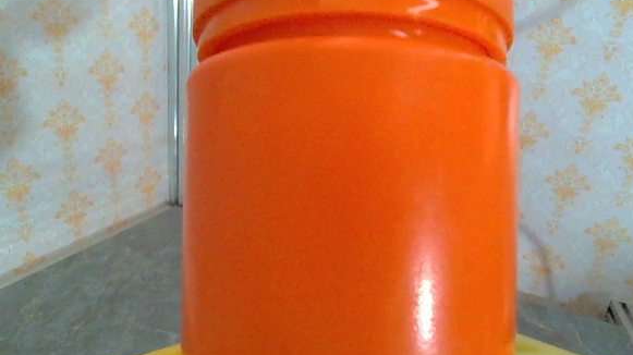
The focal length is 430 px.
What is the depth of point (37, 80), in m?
0.50
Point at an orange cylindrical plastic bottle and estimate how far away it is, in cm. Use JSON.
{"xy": [350, 211], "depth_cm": 5.1}
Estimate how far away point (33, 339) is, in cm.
40.5
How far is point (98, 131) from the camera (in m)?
0.60
